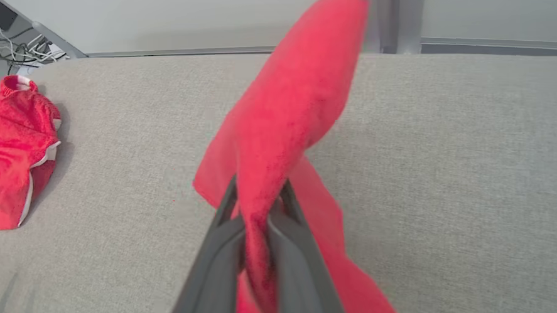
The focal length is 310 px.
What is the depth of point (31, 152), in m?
0.356
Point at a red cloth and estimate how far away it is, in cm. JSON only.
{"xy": [13, 122], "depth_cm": 37.1}
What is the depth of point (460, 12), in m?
0.416
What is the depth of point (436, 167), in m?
0.233
